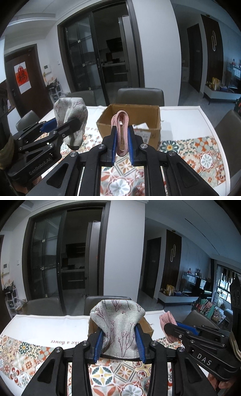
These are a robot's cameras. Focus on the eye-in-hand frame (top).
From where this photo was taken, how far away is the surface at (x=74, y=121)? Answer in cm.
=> 12.0 centimeters
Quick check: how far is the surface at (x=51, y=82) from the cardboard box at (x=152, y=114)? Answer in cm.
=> 221.0 centimeters
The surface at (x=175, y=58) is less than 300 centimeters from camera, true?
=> yep
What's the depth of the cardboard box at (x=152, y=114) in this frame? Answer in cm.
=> 39.6 centimeters
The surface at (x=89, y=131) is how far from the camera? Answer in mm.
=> 509 millimeters
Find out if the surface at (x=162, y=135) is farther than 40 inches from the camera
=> nope
